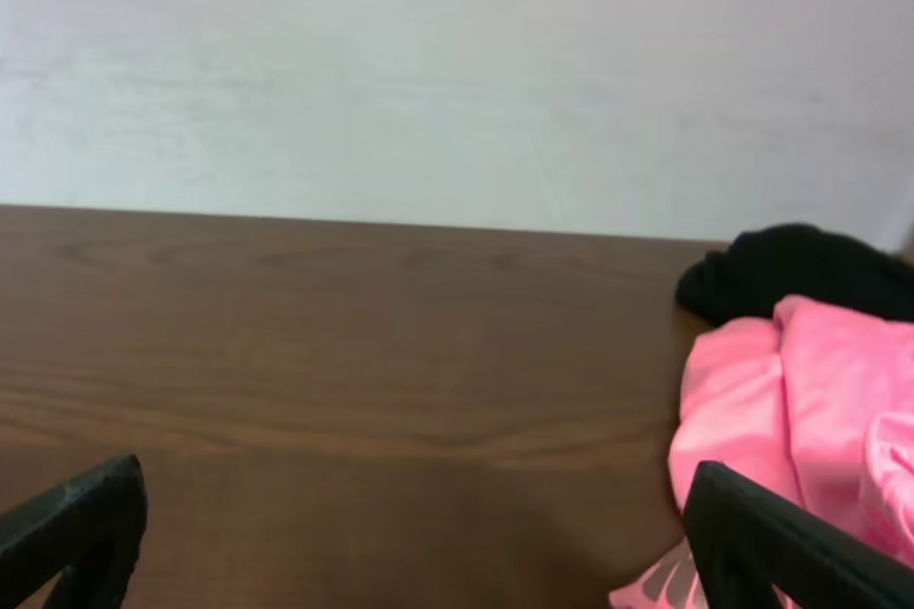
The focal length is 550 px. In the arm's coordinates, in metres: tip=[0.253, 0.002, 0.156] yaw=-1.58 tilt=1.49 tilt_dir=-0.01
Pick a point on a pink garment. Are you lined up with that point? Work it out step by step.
Pink garment: pixel (820, 408)
Spot straight below the gripper: below the picture
Gap right in the picture ≈ 0.215 m
Gap up in the picture ≈ 0.159 m
Picture right, in the arm's axes = (cos(yaw), sin(yaw)) = (cos(-1.58), sin(-1.58)) = (-0.009, -1.000)
Picture up, in the arm's axes = (-sin(yaw), cos(yaw)) = (1.000, -0.009)
Move = gap right × picture right + gap up × picture up = 0.215 × (-0.009, -1.000) + 0.159 × (1.000, -0.009) = (0.157, -0.216) m
New position = tip + move = (0.253, 0.002) + (0.157, -0.216) = (0.410, -0.214) m
Length of the move = √(0.157² + (-0.216)²) = 0.267 m
Lined up (within 0.02 m)? 0.267 ≥ 0.02, so no
